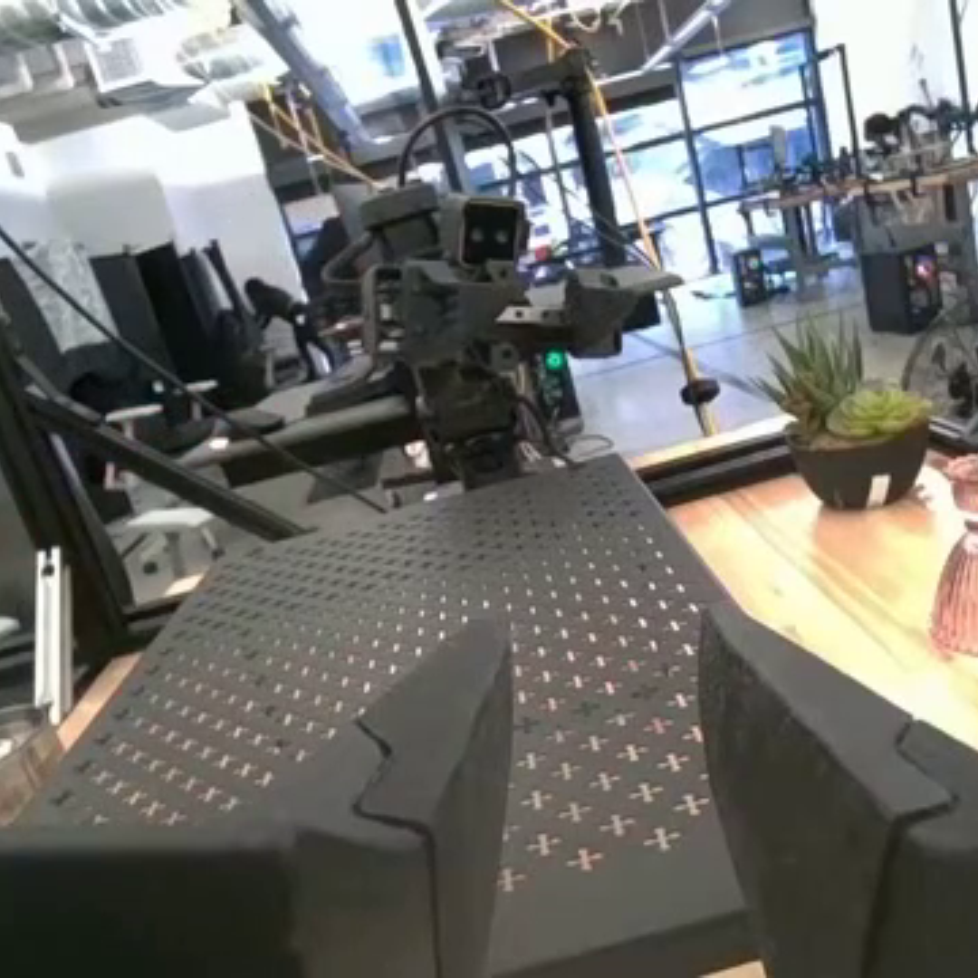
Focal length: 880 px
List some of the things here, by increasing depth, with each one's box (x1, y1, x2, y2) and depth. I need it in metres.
black perforated board: [30, 459, 750, 975]; 0.178 m
potted succulent plant: [758, 323, 932, 511]; 0.638 m
black computer tower: [861, 244, 943, 334]; 5.066 m
black computer tower: [731, 247, 772, 307]; 5.595 m

